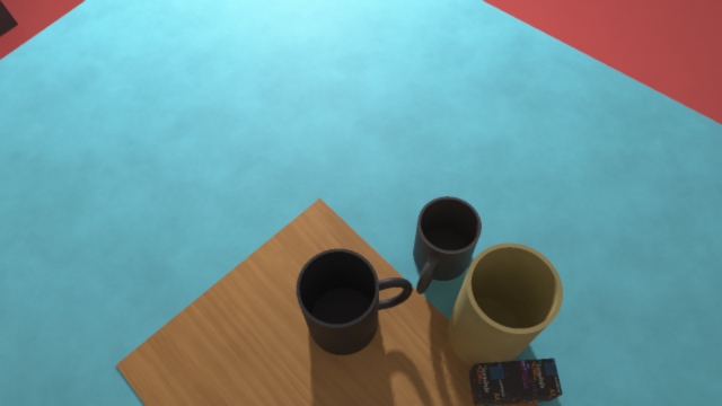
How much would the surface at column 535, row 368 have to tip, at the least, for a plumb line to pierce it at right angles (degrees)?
0
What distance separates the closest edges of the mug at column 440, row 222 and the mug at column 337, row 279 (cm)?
0.7
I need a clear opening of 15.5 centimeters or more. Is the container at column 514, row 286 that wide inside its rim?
No.
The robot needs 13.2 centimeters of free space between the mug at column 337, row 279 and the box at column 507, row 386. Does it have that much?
No.
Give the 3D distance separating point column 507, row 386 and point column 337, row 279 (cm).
20.5
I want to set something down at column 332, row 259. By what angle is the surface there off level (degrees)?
90
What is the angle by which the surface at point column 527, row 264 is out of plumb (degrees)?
0
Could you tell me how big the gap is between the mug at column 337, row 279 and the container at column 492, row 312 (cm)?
4.5
